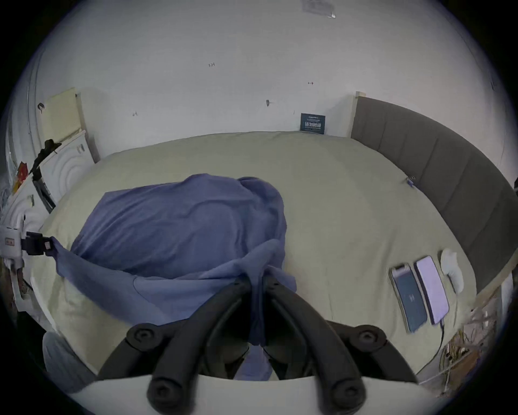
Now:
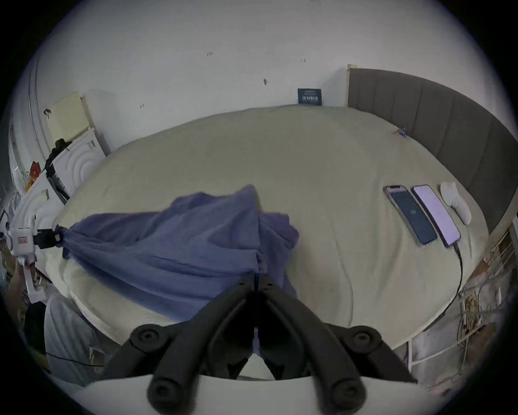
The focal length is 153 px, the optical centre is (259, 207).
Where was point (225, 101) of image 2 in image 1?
[223, 120]
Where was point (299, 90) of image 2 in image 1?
[303, 115]
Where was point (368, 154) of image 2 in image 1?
[377, 220]
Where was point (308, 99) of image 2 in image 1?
[311, 126]
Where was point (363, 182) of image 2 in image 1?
[370, 266]
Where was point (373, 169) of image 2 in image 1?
[381, 243]
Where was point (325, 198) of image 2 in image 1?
[330, 292]
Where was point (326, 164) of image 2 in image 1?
[334, 240]
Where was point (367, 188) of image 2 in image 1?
[372, 274]
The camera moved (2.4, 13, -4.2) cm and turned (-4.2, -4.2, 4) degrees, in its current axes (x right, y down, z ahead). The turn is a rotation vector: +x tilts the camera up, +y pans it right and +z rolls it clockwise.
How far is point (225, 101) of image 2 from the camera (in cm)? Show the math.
Same point in image 1: (223, 120)
Lens distortion: too large to triangulate
Depth ≈ 90.2 cm
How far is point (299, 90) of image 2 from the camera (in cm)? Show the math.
Same point in image 1: (303, 115)
Lens distortion: too large to triangulate
Depth ≈ 84.9 cm
